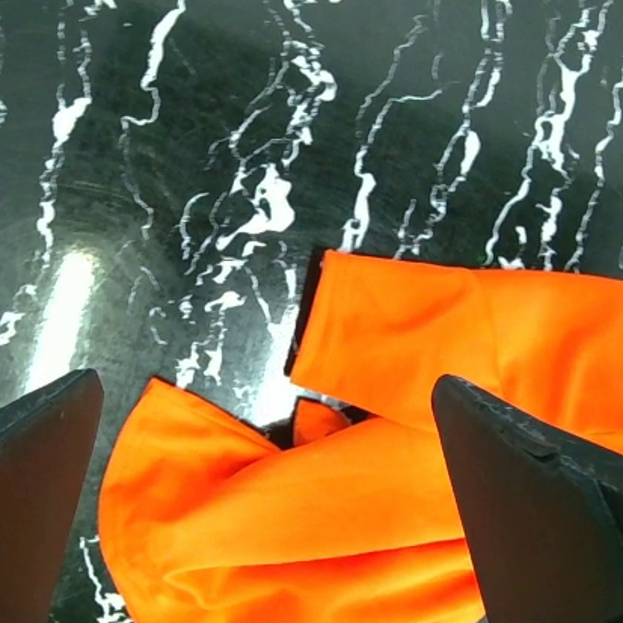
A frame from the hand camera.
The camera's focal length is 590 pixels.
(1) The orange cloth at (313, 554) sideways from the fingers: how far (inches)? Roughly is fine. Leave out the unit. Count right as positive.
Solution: 1
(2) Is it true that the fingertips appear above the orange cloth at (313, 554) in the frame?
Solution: yes
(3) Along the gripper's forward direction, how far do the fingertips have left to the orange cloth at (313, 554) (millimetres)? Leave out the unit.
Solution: 32
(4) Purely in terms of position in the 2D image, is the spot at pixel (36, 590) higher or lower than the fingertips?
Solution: lower
